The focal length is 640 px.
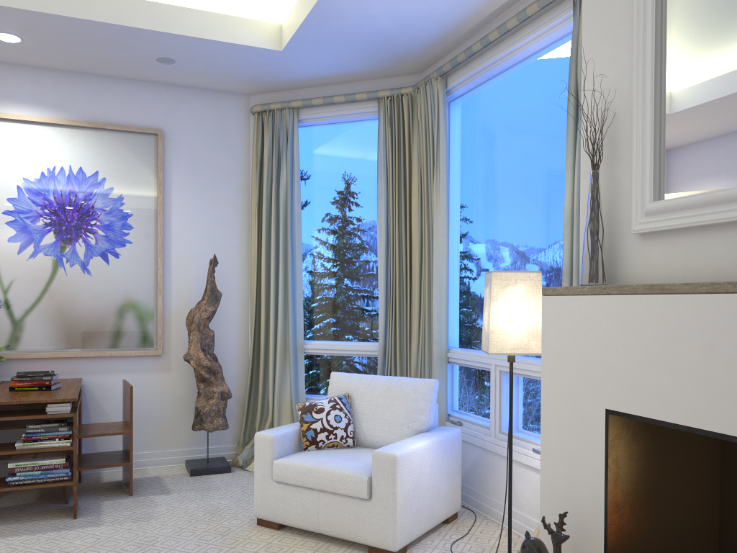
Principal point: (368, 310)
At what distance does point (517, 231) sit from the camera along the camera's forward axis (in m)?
3.15

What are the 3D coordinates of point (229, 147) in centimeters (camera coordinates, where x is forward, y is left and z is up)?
(432, 94, 110)

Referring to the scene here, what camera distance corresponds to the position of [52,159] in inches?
154

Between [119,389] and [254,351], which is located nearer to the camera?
[119,389]

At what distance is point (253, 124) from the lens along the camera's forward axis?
14.1 feet

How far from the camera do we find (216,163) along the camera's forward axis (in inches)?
169

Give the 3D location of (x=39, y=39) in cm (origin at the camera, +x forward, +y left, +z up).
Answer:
(347, 179, 147)

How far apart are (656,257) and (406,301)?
7.36 feet

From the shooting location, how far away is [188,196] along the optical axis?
4227mm

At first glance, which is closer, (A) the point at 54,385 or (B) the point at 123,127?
(A) the point at 54,385

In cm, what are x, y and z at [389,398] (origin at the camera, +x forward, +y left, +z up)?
(317, -10, -44)

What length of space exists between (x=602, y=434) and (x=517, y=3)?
216cm

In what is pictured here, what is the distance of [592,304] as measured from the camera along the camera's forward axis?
1871 millimetres

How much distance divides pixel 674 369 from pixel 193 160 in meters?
3.46

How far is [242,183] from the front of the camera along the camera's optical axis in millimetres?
4359

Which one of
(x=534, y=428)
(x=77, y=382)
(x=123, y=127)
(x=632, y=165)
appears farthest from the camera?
(x=123, y=127)

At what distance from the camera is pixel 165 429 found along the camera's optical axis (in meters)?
4.19

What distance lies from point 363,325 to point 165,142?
5.78 ft

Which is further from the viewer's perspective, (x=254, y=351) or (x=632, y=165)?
(x=254, y=351)

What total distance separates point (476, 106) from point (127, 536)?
2.81 metres

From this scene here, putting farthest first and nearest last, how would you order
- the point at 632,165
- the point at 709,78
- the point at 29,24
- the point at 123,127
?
the point at 123,127, the point at 29,24, the point at 632,165, the point at 709,78

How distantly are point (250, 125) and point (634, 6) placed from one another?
302 cm

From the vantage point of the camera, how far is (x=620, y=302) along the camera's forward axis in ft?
5.80
